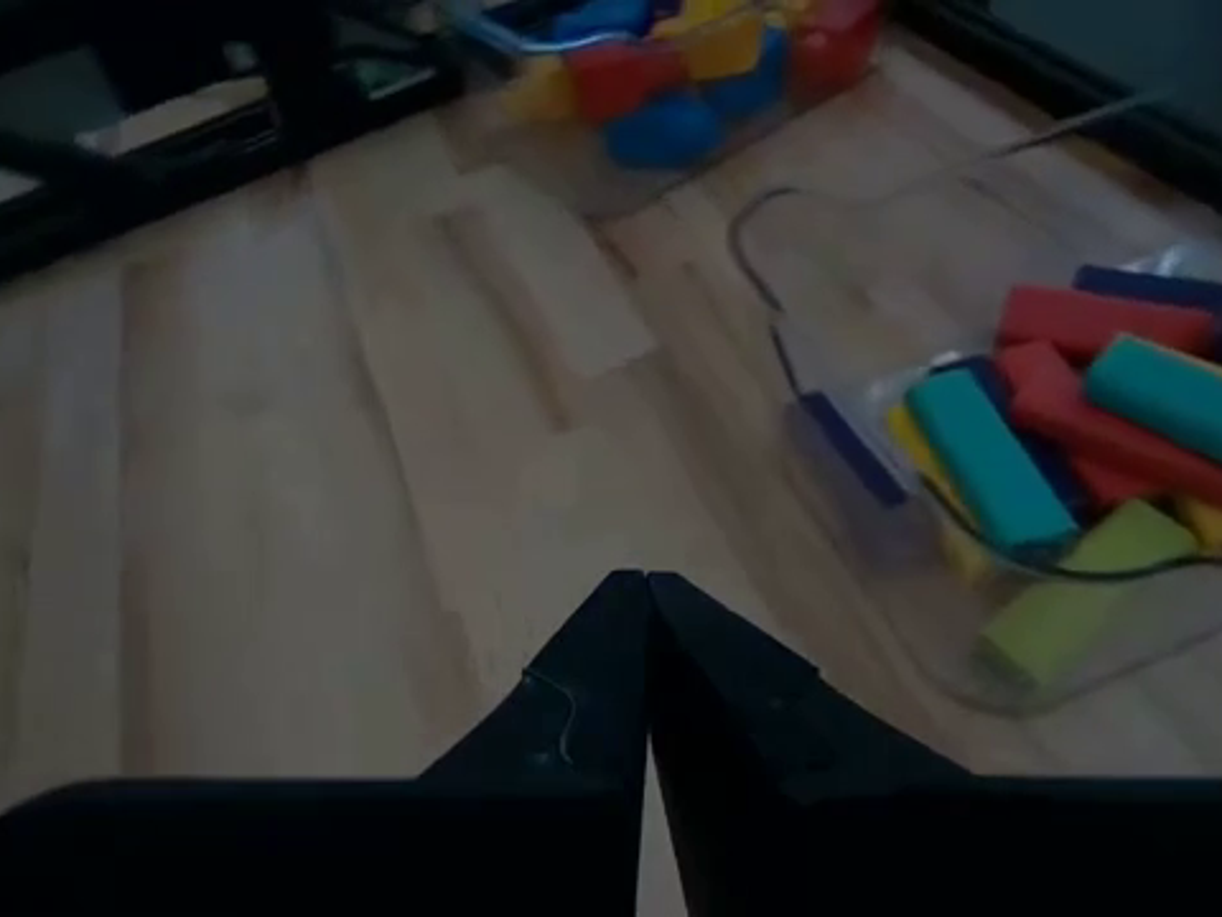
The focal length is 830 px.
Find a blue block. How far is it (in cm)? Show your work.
Location: (668, 136)
Opposite edges: (617, 160), (712, 112)
Size in the image = √((712 - 617)² + (160 - 112)²) = 106 px
True size ≈ 6.0 cm
Distance = focal length × true size / size in the image = 830 × 6.0 / 106 = 47.0 cm
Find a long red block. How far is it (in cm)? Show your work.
Location: (1052, 411)
Opposite edges: (997, 359), (1209, 503)
Size in the image = √((1209 - 997)² + (503 - 359)²) = 256 px
True size ≈ 8.7 cm
Distance = focal length × true size / size in the image = 830 × 8.7 / 256 = 28.2 cm
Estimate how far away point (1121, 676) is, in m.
0.261
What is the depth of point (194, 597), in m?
0.361
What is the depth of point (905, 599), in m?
0.293
